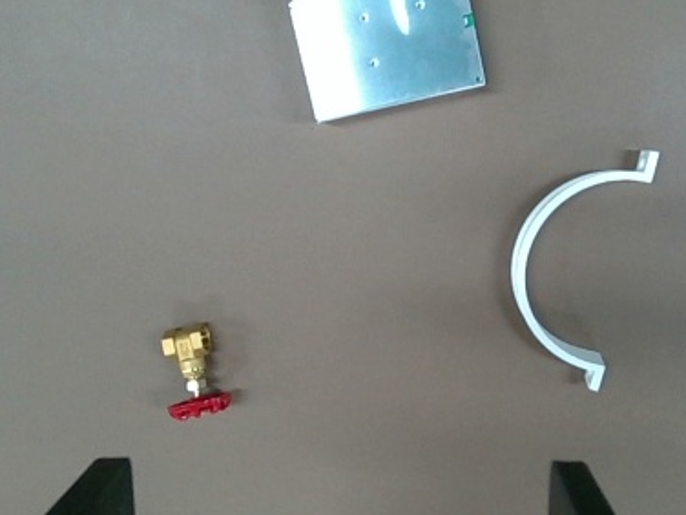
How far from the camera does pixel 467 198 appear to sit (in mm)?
573

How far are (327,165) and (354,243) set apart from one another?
0.068 metres

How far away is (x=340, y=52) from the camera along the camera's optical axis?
1.712 ft

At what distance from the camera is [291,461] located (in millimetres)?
633

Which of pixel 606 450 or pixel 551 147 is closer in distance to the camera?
pixel 551 147

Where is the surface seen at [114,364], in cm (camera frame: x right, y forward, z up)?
(-19.7, 62.6, -9.2)

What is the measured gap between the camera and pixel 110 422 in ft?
2.093

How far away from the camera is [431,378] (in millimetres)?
607

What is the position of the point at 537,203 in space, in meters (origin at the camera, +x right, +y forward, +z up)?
(0.159, 0.569, 0.044)

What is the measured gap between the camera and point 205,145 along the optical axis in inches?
22.86

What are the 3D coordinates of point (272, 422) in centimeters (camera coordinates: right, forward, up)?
(-6.0, 62.7, -14.3)

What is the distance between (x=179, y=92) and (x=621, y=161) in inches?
14.21

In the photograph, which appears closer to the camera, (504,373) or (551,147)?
(551,147)

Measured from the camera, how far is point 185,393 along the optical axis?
627mm

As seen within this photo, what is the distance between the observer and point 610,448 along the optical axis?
0.608 metres

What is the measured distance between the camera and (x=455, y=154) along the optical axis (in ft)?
1.859

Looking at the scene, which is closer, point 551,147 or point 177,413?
point 551,147

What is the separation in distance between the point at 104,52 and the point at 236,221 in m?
0.171

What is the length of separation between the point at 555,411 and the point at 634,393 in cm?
6.9

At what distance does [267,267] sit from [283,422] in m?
0.139

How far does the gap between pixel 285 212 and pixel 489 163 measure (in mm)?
172
